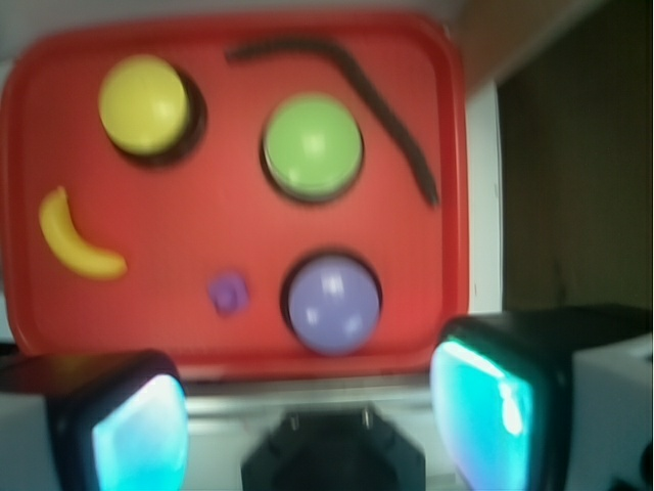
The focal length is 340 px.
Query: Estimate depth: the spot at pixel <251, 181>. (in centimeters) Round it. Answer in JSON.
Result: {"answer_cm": 28}
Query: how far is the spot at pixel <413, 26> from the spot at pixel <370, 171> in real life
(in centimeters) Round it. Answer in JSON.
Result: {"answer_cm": 13}
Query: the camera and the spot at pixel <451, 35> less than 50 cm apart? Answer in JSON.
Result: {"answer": true}
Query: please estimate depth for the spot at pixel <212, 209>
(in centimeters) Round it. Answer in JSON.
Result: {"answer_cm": 28}
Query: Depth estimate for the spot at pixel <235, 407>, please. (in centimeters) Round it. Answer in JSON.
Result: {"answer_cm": 29}
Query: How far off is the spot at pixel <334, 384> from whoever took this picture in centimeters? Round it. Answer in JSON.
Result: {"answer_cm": 29}
